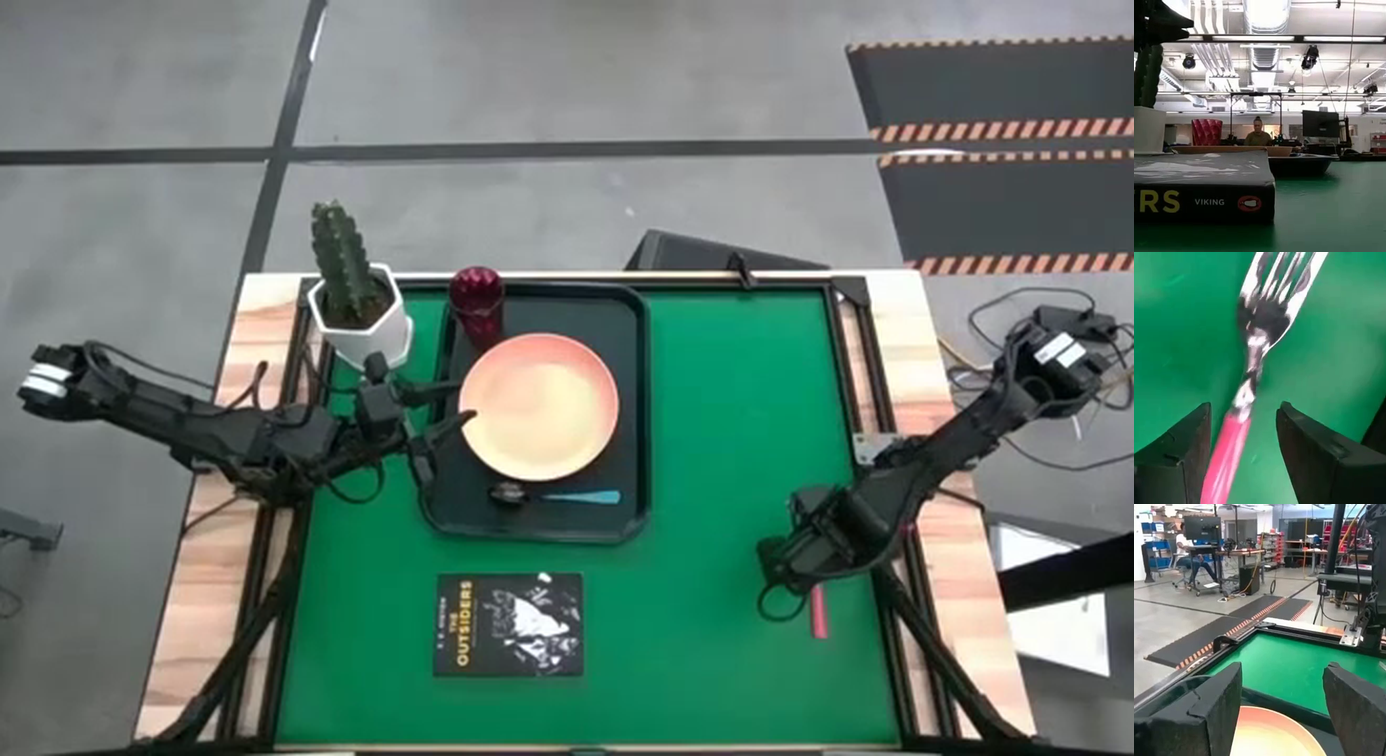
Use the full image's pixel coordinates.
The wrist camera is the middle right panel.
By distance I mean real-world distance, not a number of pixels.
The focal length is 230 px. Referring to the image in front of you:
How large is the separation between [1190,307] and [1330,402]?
9.4cm

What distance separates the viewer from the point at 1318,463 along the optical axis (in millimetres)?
69

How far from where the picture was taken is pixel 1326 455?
65mm

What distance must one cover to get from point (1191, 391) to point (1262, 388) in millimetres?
38

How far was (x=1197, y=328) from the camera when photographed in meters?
0.10

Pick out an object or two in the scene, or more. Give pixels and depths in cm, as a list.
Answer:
- tines (1274, 294): 10.4 cm

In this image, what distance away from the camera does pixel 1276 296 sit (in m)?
0.10

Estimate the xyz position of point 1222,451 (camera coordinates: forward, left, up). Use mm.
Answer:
(121, 20, -40)

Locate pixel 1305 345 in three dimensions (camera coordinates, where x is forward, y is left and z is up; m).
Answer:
(0.120, -0.023, 0.017)

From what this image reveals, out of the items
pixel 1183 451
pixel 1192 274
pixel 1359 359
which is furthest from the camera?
pixel 1359 359

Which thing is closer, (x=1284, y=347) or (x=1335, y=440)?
(x=1335, y=440)

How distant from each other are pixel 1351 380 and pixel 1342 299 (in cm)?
4.6

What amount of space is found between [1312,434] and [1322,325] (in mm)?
63

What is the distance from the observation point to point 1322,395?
0.14 m

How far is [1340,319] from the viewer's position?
118 mm

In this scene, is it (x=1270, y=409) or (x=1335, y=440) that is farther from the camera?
(x=1270, y=409)

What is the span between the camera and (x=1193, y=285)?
3.77 inches

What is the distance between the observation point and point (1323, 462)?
66 mm
